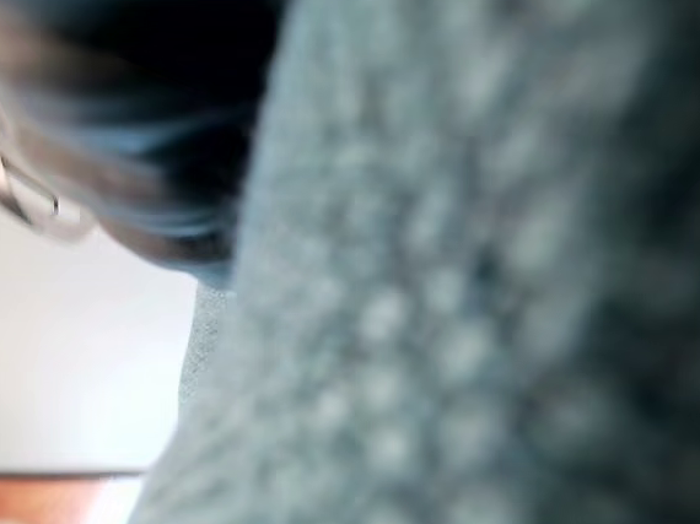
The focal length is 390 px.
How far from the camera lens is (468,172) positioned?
0.131 ft

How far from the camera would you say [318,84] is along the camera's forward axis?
0.05 metres

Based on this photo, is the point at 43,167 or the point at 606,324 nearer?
the point at 606,324

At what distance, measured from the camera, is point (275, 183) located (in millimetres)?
49

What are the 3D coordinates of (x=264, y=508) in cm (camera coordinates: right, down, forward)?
(-0.8, 2.4, 3.6)

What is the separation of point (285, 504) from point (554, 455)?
30mm

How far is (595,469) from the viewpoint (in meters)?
0.04

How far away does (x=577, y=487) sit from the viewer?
4.1 cm

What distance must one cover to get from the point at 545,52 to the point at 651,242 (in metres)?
0.02

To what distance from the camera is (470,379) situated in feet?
0.16

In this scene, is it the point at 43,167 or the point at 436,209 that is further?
the point at 43,167

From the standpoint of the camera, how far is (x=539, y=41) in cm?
4.7

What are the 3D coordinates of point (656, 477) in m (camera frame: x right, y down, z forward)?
(0.030, 0.021, 0.037)

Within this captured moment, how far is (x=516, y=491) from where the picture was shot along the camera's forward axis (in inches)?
1.77

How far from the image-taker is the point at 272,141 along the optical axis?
50 mm

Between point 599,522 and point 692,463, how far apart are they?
0.01 m

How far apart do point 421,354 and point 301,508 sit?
0.02 metres

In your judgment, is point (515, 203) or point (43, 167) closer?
point (515, 203)

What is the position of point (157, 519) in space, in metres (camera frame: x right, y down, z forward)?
(-0.021, 0.029, 0.040)
